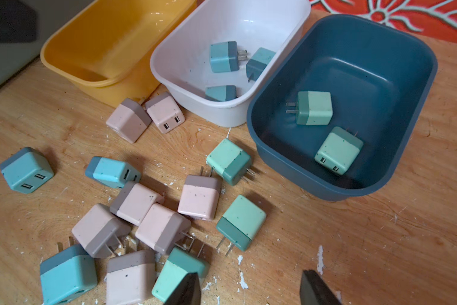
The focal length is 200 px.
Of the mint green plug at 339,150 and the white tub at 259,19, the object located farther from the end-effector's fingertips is the white tub.
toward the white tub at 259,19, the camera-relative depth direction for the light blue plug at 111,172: farther
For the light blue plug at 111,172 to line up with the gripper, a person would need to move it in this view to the right.
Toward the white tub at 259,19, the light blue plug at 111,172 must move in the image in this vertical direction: up.
